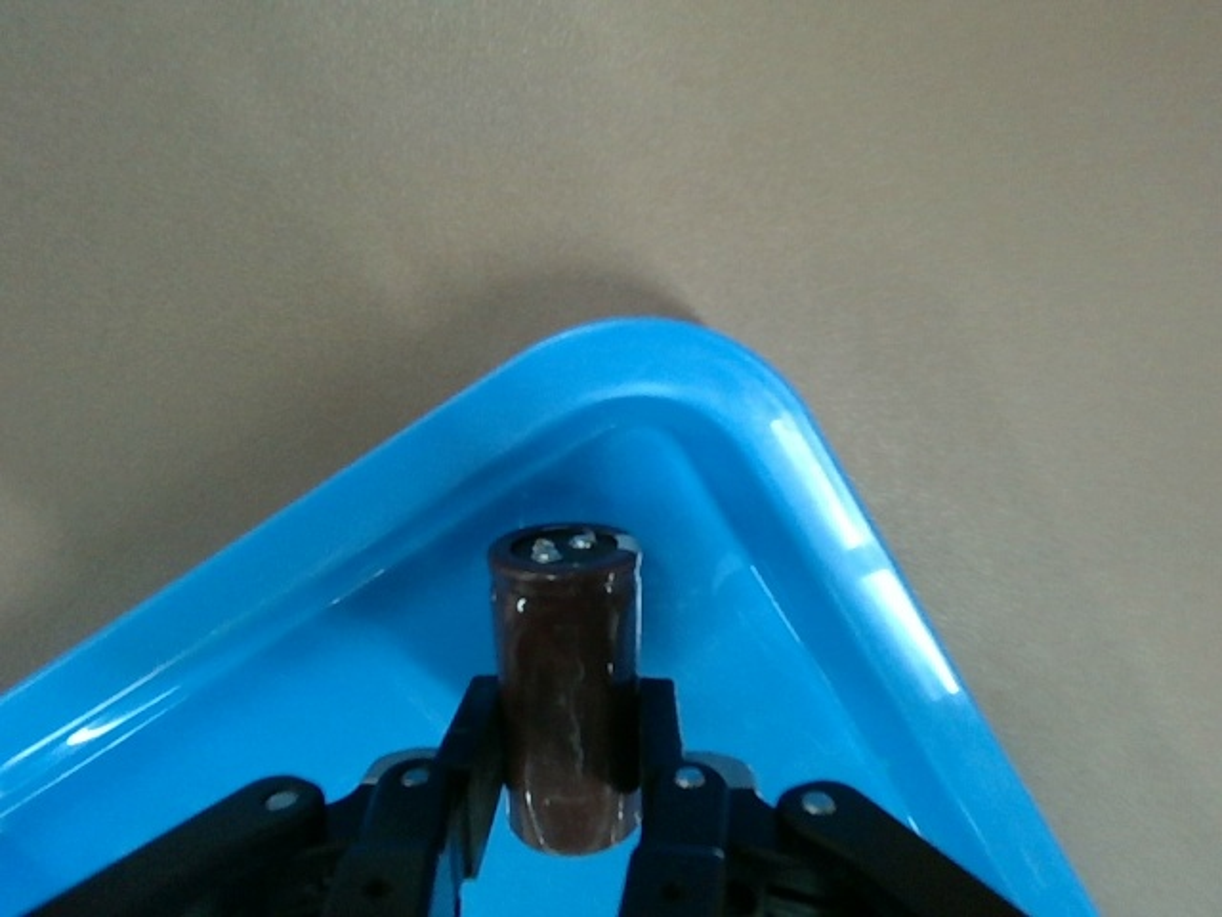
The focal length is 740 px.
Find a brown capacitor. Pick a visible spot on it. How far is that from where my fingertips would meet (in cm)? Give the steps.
Where the fingertips would meet: at (570, 746), depth: about 16.4 cm
Brown capacitor: at (566, 581), depth: about 13.1 cm
Forward = object depth - fingertip depth = 13.1 - 16.4 = -3.3 cm
Right of the fingertips: about 0.1 cm
Down from the fingertips: about -4.2 cm
Distance = sqrt(forward^2 + right^2 + down^2) = sqrt((-3.3)^2 + 0.1^2 + (-4.2)^2) = 5.3 cm
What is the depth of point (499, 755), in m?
0.148
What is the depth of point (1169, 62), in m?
0.147
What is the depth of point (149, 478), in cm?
16.3
